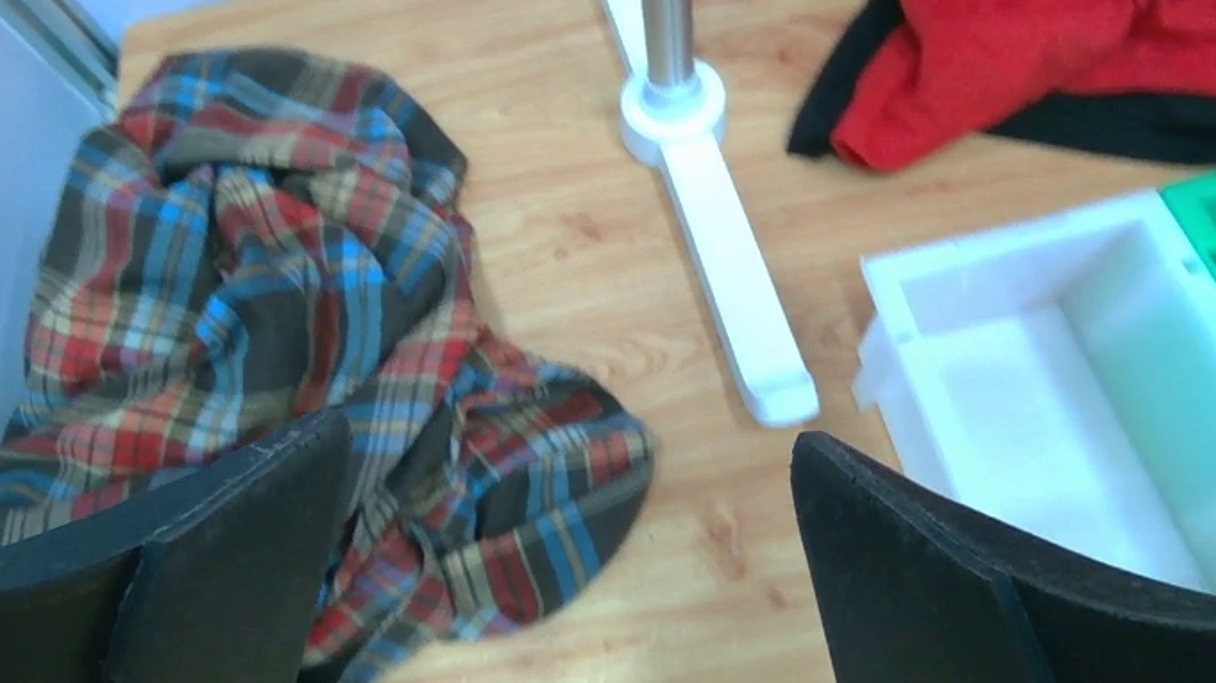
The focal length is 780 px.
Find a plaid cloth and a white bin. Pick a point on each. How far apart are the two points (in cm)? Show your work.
Plaid cloth: at (254, 297), depth: about 32.2 cm
White bin: at (1072, 387), depth: about 35.3 cm
Gap across the image: about 36.5 cm
Depth gap = 35.3 - 32.2 = 3.1 cm
Total distance = sqrt(gap across the image^2 + depth gap^2) = sqrt(36.5^2 + 3.1^2) = 36.6 cm
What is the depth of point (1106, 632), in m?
0.061
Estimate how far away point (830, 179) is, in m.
0.414
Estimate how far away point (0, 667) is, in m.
0.060
